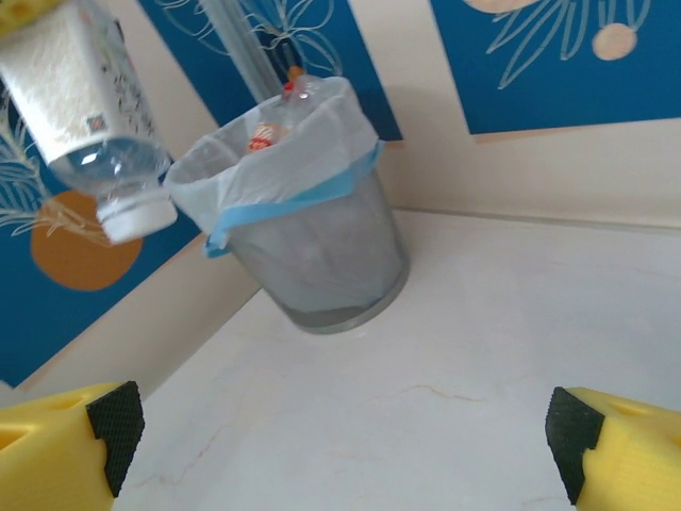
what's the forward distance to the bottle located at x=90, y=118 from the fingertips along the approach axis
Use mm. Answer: Approximately 142 mm.
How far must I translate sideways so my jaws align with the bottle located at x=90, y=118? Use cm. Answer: Should be 12.4 cm to the left.
